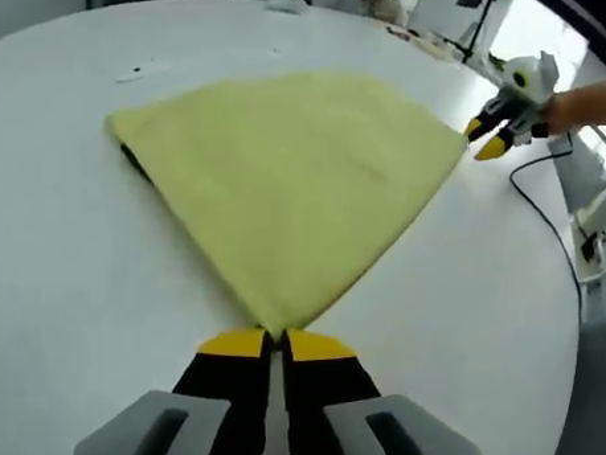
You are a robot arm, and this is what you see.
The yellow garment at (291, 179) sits 19 centimetres from the camera.
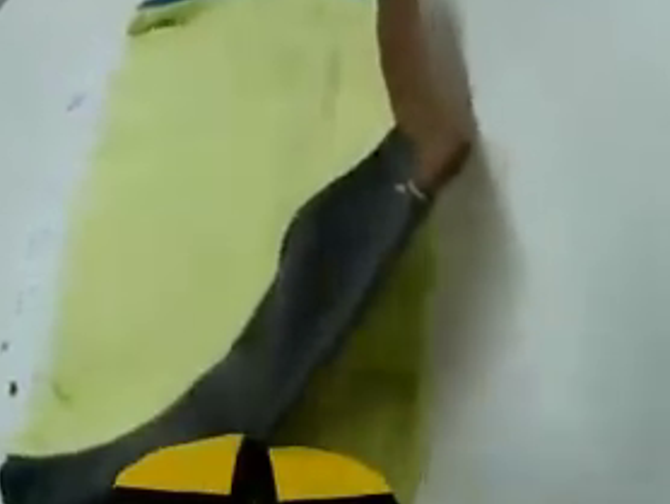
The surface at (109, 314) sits 24 centimetres from the camera.
